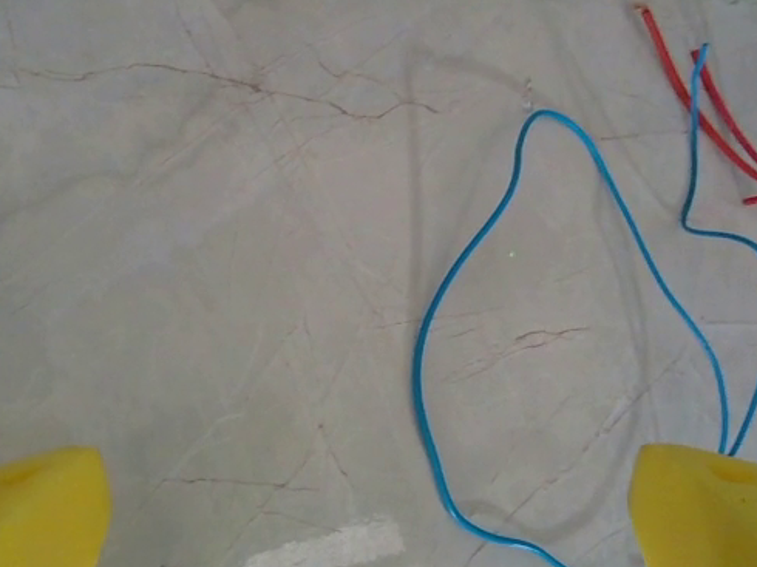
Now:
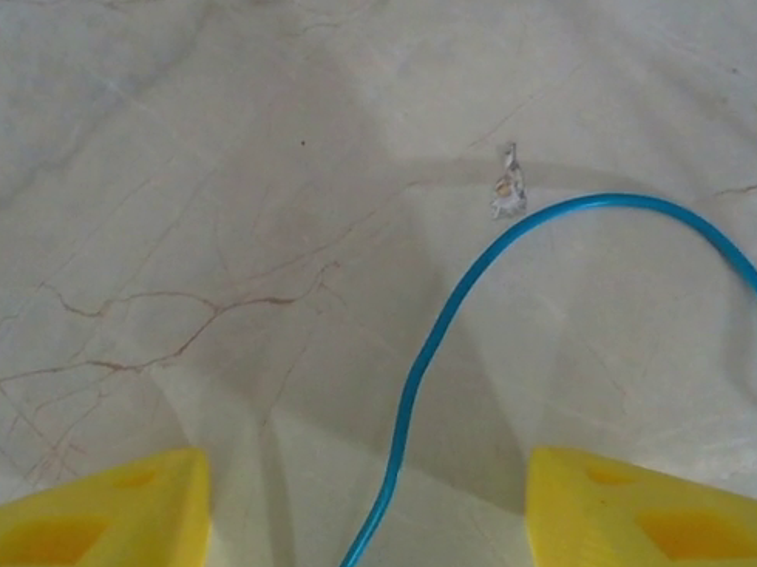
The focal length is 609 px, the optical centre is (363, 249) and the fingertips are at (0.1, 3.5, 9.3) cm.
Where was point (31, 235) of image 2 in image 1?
[308, 15]
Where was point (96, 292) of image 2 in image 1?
[339, 63]
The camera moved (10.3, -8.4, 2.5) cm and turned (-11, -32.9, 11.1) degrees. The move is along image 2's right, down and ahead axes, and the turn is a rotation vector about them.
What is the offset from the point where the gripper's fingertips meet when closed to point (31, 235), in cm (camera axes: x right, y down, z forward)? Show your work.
Match in image 1: (308, 15)
Lens distortion: small
With the camera's turn undone = (308, 15) rotated by (11, 32.9, -11.1) degrees = (624, -188)
Parallax in x = 624 - 31 = 593 px
Pixels from centre = 624 - 363 = 261 px
Depth = (focal length × move right - pixels from centre × move ahead) / parallax = (609 × 10.3 - 261 × 2.5) / 593 = (6272.7 - 652.5) / 593 = 5620.2 / 593 = 9.5 cm
Right of the camera = (x - centre x) × depth / focal length = (31 - 363) × 9.5 / 609 = -5.2 cm
Down from the camera = (y - centre y) × depth / focal length = (235 - 249) × 9.5 / 609 = -0.2 cm
Offset = (right, down, depth) - fingertips = (-5.2, -0.2, 9.5) - (0.1, 3.5, 9.3) = (-5.3, -3.7, 0.2) cm
Between the fingers? no
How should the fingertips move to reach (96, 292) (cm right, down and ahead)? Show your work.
Match in image 1: (339, 63)
Lens distortion: small
With the camera's turn undone = (339, 63) rotated by (11, 32.9, -11.1) degrees = (676, -146)
Parallax in x = 676 - 96 = 580 px
Pixels from centre = 676 - 363 = 313 px
Depth = (focal length × move right - pixels from centre × move ahead) / parallax = (609 × 10.3 - 313 × 2.5) / 580 = (6272.7 - 782.5) / 580 = 5490.2 / 580 = 9.5 cm
Right of the camera = (x - centre x) × depth / focal length = (96 - 363) × 9.5 / 609 = -4.2 cm
Down from the camera = (y - centre y) × depth / focal length = (292 - 249) × 9.5 / 609 = 0.7 cm
Offset = (right, down, depth) - fingertips = (-4.2, 0.7, 9.5) - (0.1, 3.5, 9.3) = (-4.3, -2.8, 0.2) cm
Between the fingers? no
